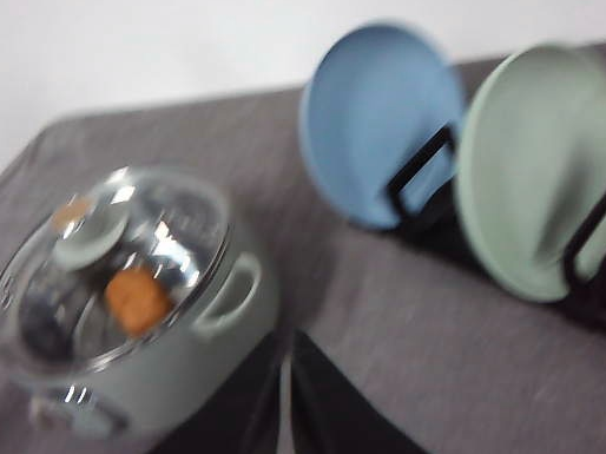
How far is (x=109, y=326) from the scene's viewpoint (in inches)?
20.78

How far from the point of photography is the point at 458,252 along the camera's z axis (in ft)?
1.633

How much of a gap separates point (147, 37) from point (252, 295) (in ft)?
2.032

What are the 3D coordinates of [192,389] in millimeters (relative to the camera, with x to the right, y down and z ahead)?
(-89, 132, 432)

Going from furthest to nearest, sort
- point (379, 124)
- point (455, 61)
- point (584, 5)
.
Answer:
1. point (455, 61)
2. point (584, 5)
3. point (379, 124)

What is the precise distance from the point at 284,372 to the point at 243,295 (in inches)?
13.00

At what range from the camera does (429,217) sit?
1.765 ft

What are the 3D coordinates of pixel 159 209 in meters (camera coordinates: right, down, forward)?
(-0.145, -0.018, 0.535)

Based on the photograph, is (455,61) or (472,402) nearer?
(472,402)

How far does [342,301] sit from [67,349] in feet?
0.862

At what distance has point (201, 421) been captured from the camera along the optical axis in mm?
84

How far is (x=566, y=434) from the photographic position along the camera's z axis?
388mm

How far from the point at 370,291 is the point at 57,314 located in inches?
11.76

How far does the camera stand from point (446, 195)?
21.67 inches

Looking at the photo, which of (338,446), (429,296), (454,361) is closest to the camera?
(338,446)

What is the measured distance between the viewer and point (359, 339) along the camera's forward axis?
0.494 meters

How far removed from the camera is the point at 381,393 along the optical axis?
1.484 ft

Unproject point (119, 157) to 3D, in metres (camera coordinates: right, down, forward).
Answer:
(-0.306, -0.116, 0.880)

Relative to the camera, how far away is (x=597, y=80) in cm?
44.5

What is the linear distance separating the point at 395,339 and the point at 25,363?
312 mm

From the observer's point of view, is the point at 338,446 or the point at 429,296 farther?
the point at 429,296

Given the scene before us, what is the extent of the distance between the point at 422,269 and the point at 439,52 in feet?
0.710

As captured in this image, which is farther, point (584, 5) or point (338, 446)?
point (584, 5)
